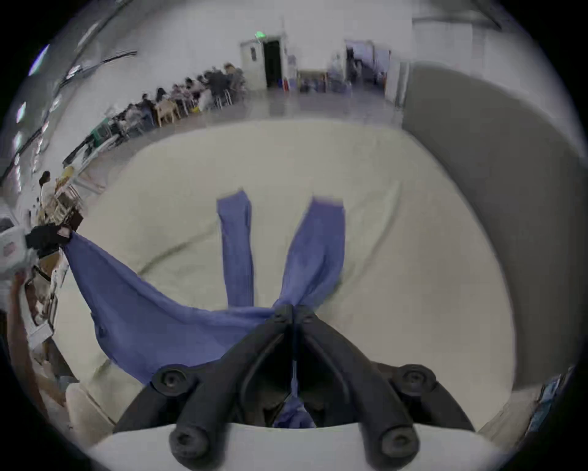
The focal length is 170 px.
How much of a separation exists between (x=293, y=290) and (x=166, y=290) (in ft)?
0.96

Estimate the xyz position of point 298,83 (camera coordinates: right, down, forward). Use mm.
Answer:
(158, -5043, 4351)

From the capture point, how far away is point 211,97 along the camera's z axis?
310.0cm

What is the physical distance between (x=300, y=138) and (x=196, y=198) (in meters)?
0.51

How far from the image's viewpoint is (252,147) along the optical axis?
68.1 cm

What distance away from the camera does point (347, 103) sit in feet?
11.19

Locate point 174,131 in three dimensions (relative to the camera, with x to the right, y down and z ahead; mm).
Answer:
(-2686, -2348, 2854)

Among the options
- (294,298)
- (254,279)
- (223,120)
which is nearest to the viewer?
(294,298)

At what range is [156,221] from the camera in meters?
0.45

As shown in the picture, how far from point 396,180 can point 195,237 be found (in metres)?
0.65

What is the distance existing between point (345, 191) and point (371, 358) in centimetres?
42.2

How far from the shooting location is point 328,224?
405 mm

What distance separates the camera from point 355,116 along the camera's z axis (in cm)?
263.0

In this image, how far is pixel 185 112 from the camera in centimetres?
370.4

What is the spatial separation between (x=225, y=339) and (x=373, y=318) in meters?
0.26

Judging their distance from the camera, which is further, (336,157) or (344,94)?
(344,94)

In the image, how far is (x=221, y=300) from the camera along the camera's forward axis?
31.1 centimetres

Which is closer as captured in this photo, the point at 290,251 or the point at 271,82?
the point at 290,251

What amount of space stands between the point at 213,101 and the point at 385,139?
4.62 m

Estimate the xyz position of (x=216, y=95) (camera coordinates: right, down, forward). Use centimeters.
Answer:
(-190.5, -344.4, 310.2)

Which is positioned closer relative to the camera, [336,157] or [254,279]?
[254,279]

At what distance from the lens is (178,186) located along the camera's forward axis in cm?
55.1

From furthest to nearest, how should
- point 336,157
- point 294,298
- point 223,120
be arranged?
point 223,120, point 336,157, point 294,298
